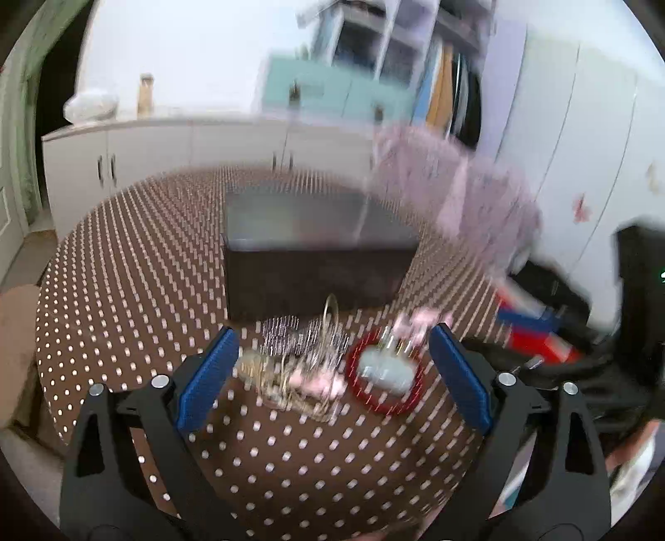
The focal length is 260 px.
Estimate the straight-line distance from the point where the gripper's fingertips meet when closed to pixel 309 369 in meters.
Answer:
0.04

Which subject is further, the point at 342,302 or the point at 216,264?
the point at 216,264

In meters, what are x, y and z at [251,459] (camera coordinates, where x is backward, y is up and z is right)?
(-0.095, -0.103, -0.042)

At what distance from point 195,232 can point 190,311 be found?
4.52 inches

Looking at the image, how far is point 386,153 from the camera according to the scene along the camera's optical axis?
1066mm

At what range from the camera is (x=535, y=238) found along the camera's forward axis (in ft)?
3.49

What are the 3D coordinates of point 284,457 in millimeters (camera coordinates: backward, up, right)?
(-100, -103, -26)

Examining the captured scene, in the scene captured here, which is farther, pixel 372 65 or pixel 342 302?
pixel 372 65

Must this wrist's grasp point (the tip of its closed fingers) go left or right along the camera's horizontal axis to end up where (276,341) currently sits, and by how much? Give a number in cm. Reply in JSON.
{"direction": "left", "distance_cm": 3.9}

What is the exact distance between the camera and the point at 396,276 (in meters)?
0.20

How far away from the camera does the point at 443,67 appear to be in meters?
0.96

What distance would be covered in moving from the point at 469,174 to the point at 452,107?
0.62 meters

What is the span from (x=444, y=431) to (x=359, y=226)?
16.0cm

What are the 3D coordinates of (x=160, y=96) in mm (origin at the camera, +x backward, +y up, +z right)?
(-904, 835, -904)

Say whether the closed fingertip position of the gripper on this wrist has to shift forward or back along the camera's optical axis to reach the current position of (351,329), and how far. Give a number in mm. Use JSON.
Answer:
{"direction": "forward", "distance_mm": 61}

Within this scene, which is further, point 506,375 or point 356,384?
point 356,384

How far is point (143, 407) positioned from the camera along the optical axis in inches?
1.91

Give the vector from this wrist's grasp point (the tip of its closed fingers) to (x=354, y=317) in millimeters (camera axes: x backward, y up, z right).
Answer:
(-73, -14, 17)

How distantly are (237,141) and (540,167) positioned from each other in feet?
4.85

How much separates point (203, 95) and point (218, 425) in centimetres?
143.2

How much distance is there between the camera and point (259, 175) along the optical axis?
446 mm

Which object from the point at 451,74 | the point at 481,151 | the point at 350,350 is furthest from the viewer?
the point at 481,151

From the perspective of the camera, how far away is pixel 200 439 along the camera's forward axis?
9.5 centimetres

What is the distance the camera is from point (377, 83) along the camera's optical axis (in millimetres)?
982

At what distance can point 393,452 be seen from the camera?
0.373 ft

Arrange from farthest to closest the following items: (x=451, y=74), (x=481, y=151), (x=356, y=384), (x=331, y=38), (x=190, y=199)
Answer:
(x=481, y=151) → (x=451, y=74) → (x=331, y=38) → (x=190, y=199) → (x=356, y=384)

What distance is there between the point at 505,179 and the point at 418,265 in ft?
2.89
